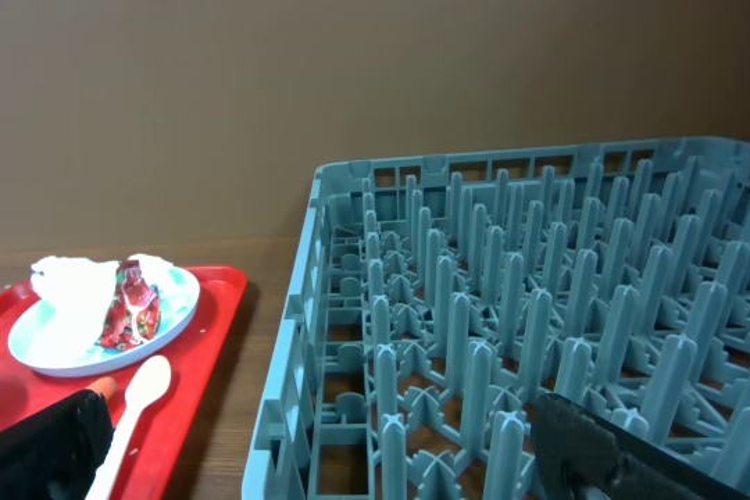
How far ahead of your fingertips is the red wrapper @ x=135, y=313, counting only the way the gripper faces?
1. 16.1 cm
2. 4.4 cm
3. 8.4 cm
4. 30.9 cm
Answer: 4
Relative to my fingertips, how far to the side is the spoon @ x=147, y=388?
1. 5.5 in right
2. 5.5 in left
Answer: 2
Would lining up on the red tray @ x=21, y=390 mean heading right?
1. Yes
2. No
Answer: 2
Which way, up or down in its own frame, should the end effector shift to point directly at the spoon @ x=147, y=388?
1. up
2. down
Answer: 2
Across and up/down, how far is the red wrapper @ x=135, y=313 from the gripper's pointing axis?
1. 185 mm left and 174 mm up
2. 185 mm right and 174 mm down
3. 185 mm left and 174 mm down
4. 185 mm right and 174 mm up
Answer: 3
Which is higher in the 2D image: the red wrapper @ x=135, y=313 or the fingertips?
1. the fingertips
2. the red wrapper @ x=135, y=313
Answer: 2
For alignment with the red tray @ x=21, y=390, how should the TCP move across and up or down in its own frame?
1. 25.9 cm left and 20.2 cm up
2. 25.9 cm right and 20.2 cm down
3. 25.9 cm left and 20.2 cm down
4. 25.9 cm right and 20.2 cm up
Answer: 3
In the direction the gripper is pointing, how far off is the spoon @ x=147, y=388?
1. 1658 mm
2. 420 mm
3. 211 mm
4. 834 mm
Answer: 3
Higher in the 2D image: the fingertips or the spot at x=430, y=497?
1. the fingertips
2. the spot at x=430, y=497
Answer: 1
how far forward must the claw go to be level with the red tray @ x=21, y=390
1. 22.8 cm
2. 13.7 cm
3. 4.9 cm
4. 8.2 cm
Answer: 1
